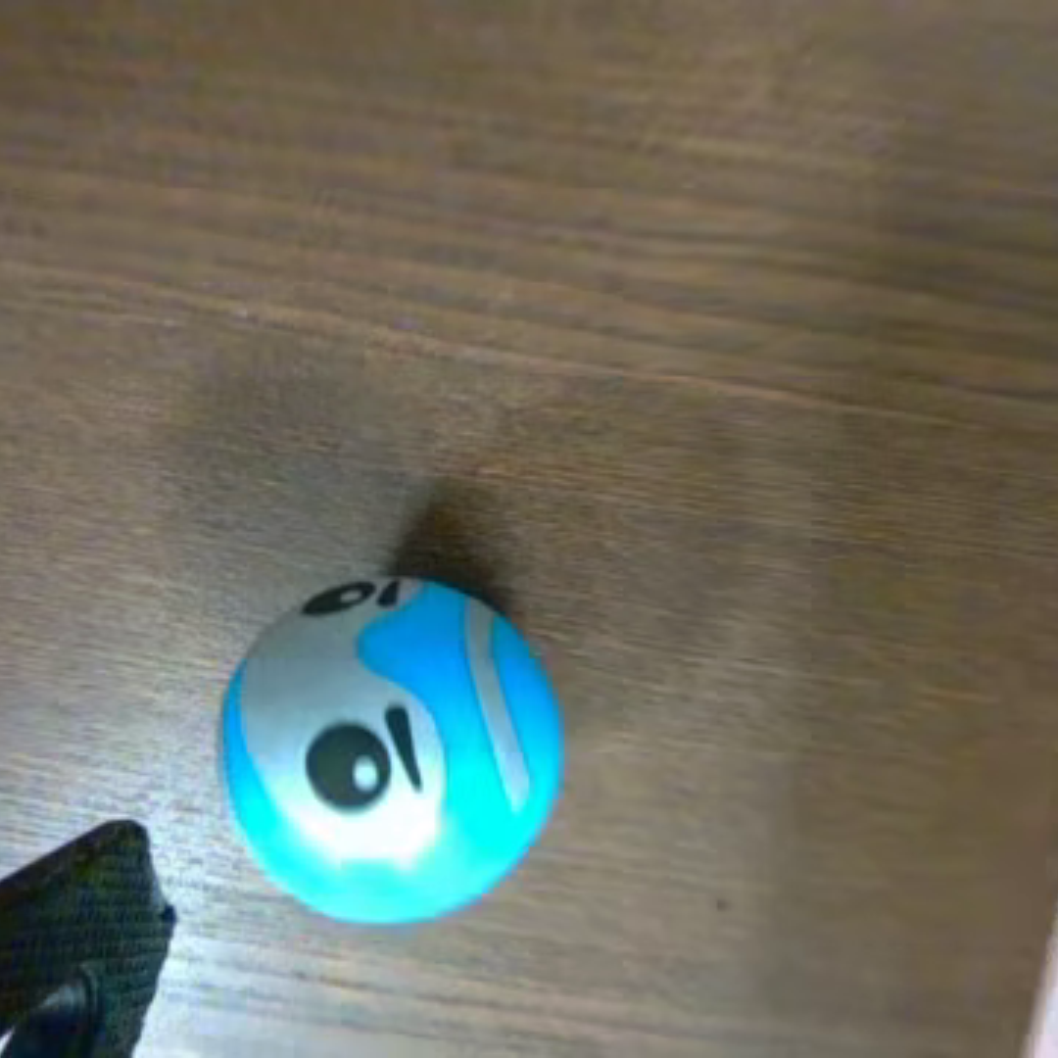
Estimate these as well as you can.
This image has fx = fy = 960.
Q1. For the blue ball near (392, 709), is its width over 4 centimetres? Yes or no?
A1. yes

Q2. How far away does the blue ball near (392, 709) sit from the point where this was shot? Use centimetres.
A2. approximately 14.8 centimetres

